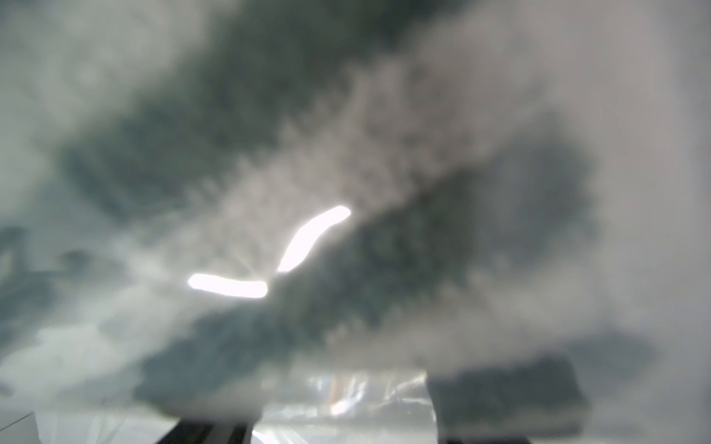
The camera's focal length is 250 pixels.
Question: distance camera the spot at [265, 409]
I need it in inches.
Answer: It's about 6.3 inches away.

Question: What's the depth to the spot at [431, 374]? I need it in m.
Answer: Close to 0.133 metres.

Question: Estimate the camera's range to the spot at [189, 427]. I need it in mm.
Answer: Somewhere near 79 millimetres.

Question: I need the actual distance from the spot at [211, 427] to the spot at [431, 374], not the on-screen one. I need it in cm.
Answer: They're about 11.0 centimetres apart.

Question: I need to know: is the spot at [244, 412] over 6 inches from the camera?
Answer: no

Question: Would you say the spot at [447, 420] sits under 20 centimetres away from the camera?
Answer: yes

